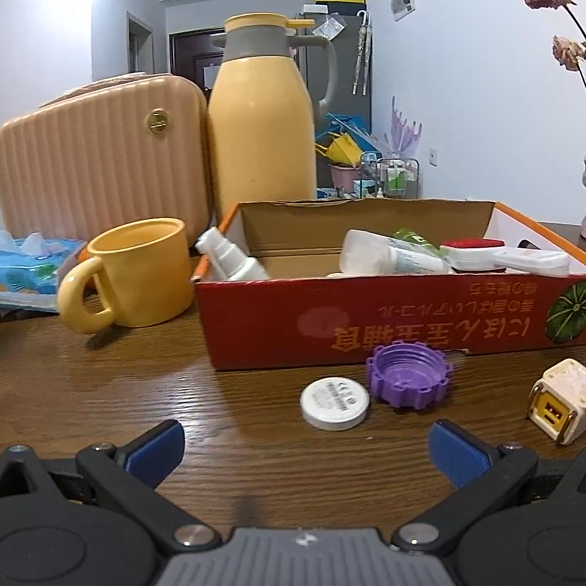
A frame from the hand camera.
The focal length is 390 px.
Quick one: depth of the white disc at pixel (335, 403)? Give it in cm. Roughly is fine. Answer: 22 centimeters
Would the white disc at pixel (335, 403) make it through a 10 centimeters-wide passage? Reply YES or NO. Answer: YES
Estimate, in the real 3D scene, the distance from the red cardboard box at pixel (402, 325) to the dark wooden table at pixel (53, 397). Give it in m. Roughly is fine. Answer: 0.26 meters
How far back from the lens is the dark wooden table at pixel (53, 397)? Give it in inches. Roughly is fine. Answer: 10 inches
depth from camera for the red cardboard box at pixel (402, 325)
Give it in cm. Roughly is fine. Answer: 25 centimeters
